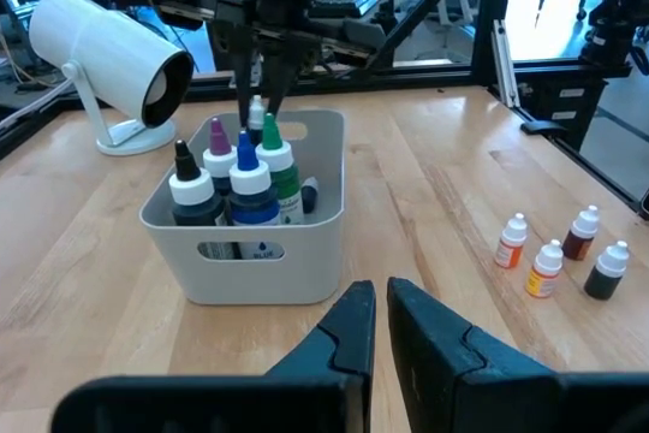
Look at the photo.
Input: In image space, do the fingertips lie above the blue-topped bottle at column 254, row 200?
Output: No.
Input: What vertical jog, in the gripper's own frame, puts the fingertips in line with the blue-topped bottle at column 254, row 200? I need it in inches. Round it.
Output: Move the gripper 1 inch down.
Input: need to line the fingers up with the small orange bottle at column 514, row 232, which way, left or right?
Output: That's right.
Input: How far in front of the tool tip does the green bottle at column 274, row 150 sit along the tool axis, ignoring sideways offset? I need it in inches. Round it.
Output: That'd be 8 inches.
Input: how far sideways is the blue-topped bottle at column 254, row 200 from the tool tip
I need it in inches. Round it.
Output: Estimate: 3 inches to the left.
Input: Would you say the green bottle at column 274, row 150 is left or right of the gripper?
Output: From what I can see, left.
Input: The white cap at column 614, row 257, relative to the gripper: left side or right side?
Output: It's right for the white cap at column 614, row 257.
